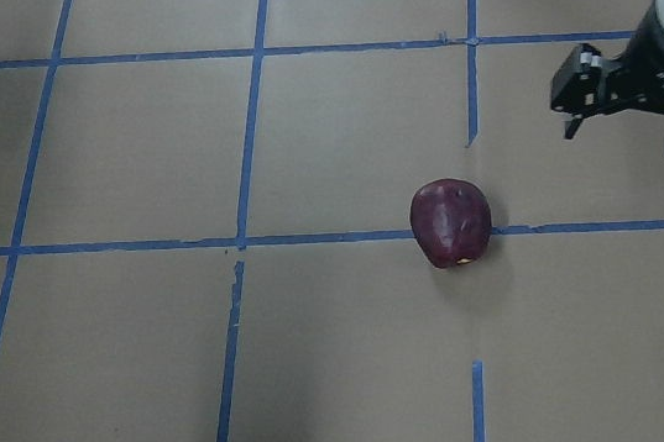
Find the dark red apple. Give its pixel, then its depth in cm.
(450, 219), 81.6 cm
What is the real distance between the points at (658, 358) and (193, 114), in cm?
56.7
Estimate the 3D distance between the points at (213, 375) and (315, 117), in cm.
30.2
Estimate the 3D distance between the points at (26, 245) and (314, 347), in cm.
33.5
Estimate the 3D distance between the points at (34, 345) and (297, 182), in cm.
30.9
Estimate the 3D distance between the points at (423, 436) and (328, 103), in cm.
38.6
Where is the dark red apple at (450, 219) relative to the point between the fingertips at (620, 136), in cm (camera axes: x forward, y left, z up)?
7.4, 14.6, -6.9
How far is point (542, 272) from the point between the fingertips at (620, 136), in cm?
17.9
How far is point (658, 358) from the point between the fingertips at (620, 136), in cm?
22.3
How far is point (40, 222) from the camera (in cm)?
91.3
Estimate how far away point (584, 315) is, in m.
0.838
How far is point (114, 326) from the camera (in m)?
0.864
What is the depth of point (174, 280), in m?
0.881
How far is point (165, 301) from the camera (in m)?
0.871
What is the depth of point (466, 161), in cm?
91.7
